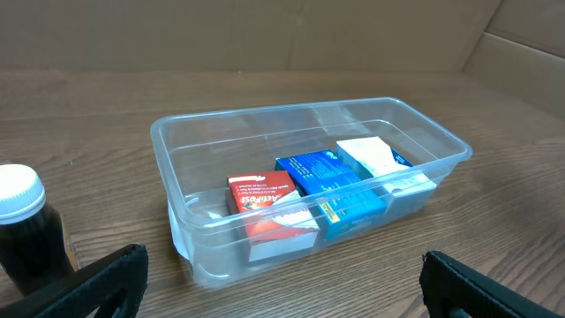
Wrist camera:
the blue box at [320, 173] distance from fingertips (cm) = 24.3
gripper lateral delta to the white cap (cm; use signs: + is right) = -14.2
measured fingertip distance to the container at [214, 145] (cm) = 21.8
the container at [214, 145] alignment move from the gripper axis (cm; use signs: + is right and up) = [-7.1, -4.4]
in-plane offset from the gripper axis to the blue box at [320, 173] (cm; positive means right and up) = [4.3, -8.8]
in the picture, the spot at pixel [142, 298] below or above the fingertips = below
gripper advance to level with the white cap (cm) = 6.1
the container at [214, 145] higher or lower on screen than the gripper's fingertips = higher
